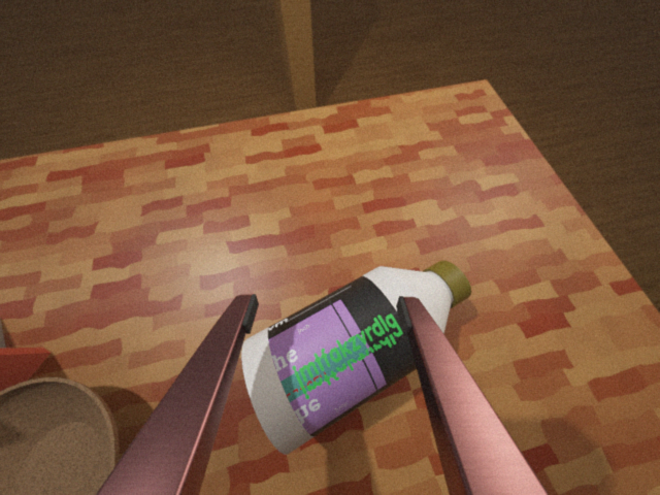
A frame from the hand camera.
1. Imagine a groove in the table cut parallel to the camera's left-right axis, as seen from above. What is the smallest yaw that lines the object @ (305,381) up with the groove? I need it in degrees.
29
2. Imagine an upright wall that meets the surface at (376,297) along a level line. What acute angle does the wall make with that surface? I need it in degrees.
65
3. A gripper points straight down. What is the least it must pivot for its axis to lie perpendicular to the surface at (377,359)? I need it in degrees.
24
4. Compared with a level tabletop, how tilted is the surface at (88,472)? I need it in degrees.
0
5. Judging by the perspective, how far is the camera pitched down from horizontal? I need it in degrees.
68
